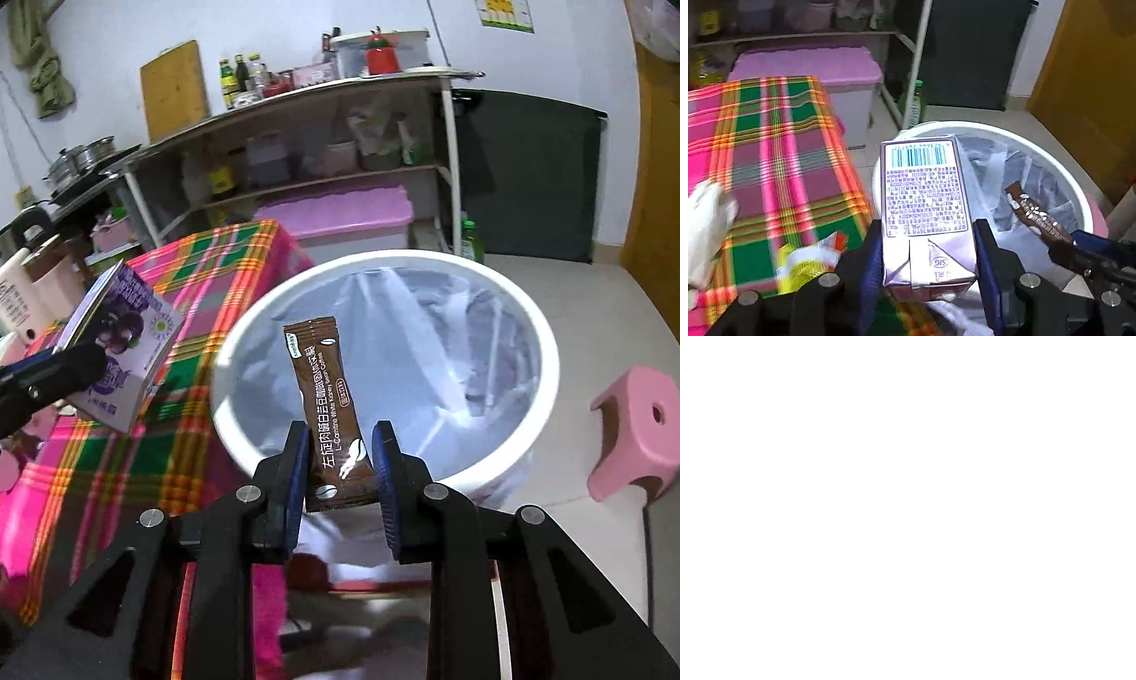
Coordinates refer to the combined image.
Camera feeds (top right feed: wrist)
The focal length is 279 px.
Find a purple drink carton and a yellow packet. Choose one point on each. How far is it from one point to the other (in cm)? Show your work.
Purple drink carton: at (925, 201), depth ≈ 11.1 cm
Yellow packet: at (803, 267), depth ≈ 15.5 cm
Offset in the image plane ≈ 9.5 cm
Depth offset = 15.5 - 11.1 = 4.4 cm
Straight-line distance = √(offset in the image plane² + depth offset²) = √(9.5² + 4.4²) = 10.5 cm
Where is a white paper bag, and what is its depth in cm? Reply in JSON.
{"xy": [697, 233], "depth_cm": 14.6}
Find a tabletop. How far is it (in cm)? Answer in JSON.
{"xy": [760, 134], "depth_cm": 28.6}
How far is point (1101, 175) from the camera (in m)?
1.18
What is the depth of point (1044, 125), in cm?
154.6
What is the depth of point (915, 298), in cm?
10.6
